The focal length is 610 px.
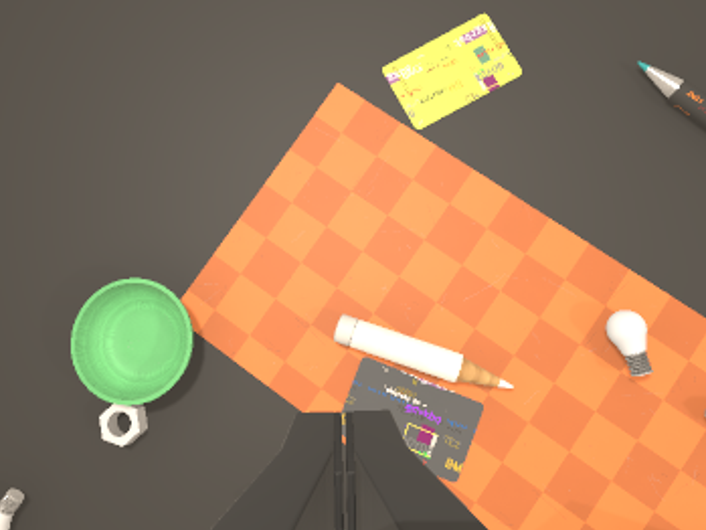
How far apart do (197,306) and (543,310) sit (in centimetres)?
23.6

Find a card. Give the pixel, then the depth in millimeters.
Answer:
(419, 413), 403 millimeters

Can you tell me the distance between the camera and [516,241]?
41.1 cm

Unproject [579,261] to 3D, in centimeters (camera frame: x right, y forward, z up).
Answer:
(15.2, 40.6, 0.2)

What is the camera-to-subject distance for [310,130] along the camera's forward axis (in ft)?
1.416

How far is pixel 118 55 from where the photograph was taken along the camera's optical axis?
452mm

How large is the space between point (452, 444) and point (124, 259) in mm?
260

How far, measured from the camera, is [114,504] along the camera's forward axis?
0.415 m

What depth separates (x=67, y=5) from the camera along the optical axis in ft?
1.510

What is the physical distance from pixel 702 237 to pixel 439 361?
0.195 meters

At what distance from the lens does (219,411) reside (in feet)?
1.364

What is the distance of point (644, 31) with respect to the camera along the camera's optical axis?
1.378ft

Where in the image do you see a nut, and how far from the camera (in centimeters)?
[112,427], 41.3 centimeters

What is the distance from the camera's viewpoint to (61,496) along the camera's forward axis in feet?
1.373

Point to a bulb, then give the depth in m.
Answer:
(630,340), 0.377 m

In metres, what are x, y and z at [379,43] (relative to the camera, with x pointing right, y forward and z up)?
(0.019, 0.436, 0.162)

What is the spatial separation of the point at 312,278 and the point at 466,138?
0.477 ft

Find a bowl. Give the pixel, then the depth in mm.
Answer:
(132, 340), 421 mm

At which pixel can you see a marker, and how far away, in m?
(411, 352), 0.390 m
